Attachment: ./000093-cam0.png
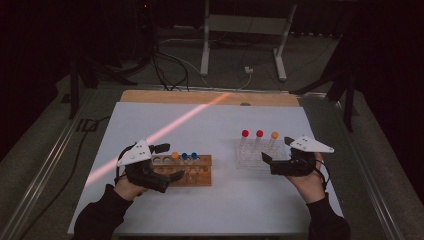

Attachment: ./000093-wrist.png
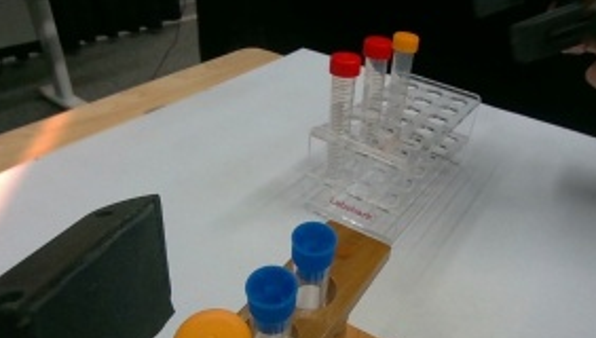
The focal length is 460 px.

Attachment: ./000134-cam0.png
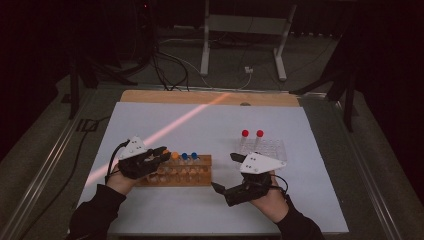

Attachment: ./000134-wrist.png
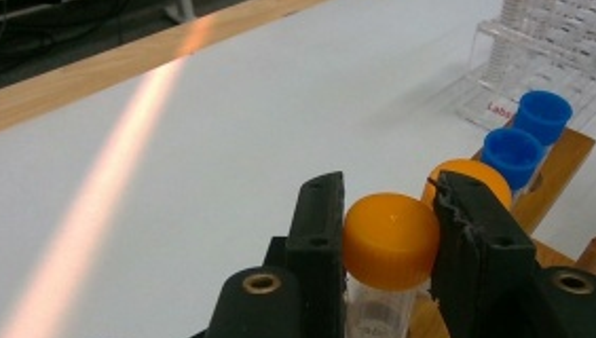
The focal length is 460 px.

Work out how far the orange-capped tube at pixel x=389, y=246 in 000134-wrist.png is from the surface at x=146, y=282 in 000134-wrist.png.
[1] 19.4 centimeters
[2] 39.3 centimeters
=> [1] 19.4 centimeters
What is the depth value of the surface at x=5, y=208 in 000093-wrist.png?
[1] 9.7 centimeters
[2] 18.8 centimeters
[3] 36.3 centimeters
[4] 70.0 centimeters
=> [3] 36.3 centimeters
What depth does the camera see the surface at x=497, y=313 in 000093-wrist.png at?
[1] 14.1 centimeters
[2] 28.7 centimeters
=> [2] 28.7 centimeters
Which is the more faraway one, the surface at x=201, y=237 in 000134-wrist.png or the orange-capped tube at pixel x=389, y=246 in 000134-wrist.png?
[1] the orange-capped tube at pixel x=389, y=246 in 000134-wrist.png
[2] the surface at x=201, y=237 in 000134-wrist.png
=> [2] the surface at x=201, y=237 in 000134-wrist.png
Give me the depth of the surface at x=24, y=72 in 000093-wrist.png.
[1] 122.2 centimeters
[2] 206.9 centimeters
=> [2] 206.9 centimeters
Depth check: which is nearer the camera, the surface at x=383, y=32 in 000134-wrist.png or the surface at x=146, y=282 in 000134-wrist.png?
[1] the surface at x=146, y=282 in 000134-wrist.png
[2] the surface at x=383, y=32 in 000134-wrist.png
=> [1] the surface at x=146, y=282 in 000134-wrist.png
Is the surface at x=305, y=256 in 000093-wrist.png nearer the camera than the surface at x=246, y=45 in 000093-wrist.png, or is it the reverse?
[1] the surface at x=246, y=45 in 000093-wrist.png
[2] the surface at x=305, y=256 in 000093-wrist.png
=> [2] the surface at x=305, y=256 in 000093-wrist.png
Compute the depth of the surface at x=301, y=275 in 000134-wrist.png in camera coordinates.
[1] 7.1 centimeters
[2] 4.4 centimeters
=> [1] 7.1 centimeters
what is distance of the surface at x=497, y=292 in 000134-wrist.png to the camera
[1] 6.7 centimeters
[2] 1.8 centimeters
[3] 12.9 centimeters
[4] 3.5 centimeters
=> [1] 6.7 centimeters
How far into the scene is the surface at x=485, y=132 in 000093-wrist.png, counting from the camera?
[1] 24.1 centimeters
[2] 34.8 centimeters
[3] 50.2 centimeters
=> [3] 50.2 centimeters
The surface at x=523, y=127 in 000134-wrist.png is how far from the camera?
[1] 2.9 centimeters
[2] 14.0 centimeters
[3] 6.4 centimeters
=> [2] 14.0 centimeters
